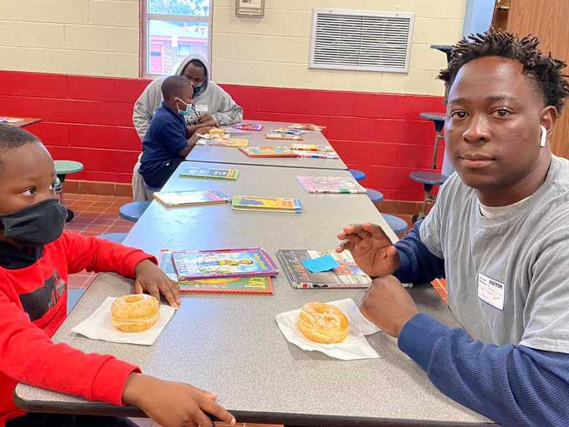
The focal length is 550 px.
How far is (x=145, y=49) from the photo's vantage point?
5.39 m

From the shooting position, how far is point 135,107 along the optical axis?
465 centimetres

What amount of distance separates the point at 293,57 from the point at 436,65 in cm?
138

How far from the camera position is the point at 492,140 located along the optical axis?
3.86ft

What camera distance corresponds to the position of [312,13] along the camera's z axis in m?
5.28

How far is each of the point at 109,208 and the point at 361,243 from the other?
13.4 ft

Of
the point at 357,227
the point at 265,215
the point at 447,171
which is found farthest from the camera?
the point at 447,171

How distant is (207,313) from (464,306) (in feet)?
2.04

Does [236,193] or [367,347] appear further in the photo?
[236,193]

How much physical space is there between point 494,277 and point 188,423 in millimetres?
706

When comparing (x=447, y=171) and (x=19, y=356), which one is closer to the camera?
(x=19, y=356)

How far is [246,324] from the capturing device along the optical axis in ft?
4.14

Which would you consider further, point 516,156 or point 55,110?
point 55,110

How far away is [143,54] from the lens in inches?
211

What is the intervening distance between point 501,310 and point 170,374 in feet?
2.28

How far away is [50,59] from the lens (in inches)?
208

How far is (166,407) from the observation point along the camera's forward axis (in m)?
0.94

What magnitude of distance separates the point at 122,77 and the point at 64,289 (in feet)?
14.2

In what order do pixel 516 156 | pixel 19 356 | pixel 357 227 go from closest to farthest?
pixel 19 356
pixel 516 156
pixel 357 227

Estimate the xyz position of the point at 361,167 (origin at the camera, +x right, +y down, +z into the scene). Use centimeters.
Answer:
(79, -47, 565)

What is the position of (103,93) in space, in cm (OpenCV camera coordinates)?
(-178, -118, 535)

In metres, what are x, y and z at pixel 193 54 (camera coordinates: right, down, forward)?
(-0.83, -1.44, 4.98)

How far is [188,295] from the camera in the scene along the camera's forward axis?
1.39m
